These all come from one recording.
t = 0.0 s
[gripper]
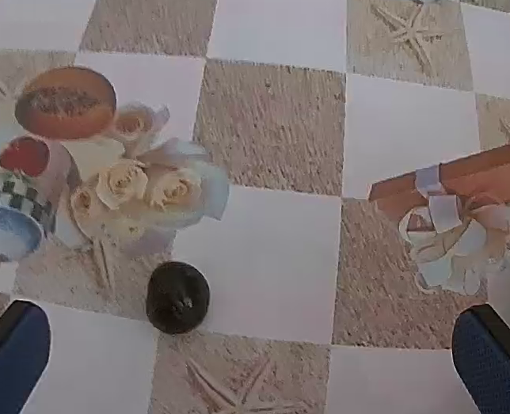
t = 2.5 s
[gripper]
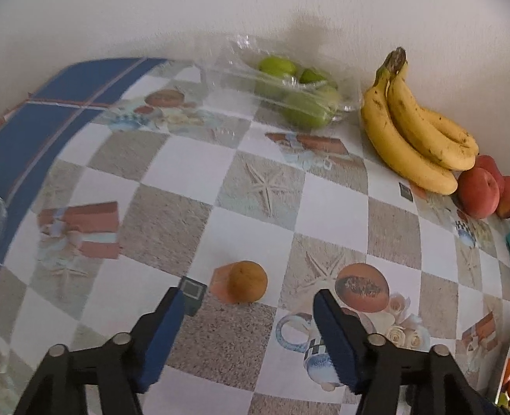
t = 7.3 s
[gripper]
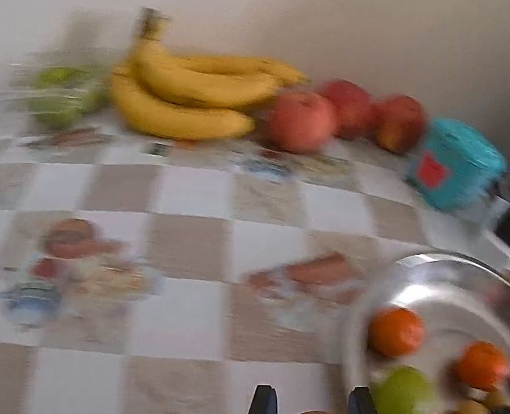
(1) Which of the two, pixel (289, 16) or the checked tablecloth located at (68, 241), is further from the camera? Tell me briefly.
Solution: Pixel (289, 16).
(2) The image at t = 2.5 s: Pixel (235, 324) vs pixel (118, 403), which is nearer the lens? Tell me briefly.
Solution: pixel (118, 403)
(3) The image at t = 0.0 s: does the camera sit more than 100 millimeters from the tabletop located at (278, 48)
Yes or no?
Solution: yes
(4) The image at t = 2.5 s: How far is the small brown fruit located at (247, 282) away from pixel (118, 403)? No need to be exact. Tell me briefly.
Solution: Straight line: 106 millimeters.
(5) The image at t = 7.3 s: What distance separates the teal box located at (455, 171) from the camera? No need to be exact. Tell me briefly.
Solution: Maybe 343 millimeters.
